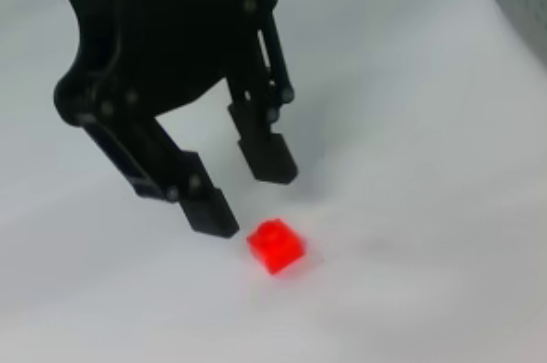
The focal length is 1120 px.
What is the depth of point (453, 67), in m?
0.50
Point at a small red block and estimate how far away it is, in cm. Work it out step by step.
Location: (277, 245)
Edge pixels: (260, 227), (291, 263)
Apparent span = √((291 − 260)² + (263 − 227)²) = 48 px
Physical span ≈ 1.8 cm
Depth = focal length × physical span / apparent span = 1120 × 1.8 / 48 = 42.0 cm
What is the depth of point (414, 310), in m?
0.39
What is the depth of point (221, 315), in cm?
42.8
